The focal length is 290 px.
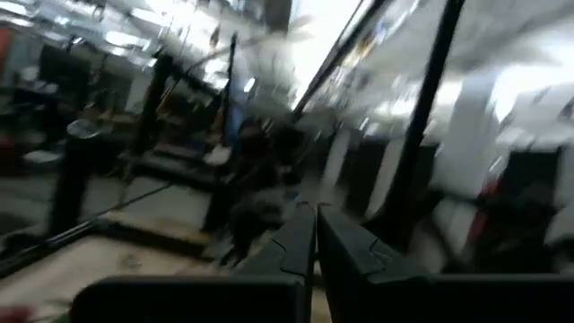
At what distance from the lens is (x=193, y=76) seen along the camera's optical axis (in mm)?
1209

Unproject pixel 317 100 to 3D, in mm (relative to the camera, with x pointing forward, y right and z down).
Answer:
(3723, 351, -822)

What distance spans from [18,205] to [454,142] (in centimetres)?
409.1

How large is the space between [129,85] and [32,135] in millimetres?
1315

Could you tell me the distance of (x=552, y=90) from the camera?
2.470 m

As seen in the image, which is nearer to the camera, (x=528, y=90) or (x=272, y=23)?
(x=528, y=90)

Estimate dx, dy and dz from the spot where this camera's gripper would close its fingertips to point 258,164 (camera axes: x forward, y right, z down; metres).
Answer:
(0.439, -0.068, -0.018)

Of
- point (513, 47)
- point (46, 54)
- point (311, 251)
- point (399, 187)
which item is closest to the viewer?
point (311, 251)

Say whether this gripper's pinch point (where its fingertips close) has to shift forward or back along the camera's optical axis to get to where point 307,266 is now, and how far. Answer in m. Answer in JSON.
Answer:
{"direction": "back", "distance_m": 0.048}

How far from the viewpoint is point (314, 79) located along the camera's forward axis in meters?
3.744

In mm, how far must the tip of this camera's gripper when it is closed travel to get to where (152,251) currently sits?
695

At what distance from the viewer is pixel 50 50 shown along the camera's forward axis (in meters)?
3.404

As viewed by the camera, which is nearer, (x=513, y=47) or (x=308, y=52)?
(x=513, y=47)

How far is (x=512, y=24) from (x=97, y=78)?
4602mm

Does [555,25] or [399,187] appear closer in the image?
[399,187]

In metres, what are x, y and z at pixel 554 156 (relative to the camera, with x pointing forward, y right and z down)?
(2.179, 2.011, -0.059)

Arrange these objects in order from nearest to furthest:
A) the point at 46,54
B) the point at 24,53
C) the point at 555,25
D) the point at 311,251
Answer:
the point at 311,251, the point at 555,25, the point at 46,54, the point at 24,53

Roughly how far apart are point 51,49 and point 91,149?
2.991 metres

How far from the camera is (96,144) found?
1.456 m

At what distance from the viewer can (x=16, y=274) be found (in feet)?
1.600

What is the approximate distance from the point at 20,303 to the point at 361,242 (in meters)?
0.583

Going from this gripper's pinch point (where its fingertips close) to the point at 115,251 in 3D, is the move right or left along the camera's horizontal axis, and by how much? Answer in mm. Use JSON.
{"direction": "left", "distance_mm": 399}

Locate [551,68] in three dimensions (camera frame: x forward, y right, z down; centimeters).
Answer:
(243.2, 221.3, -80.9)

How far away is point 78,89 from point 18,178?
1281 mm

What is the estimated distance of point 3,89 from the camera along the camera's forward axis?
3.307 meters

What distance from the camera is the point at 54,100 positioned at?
137.34 inches

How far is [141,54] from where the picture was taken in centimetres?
410.2
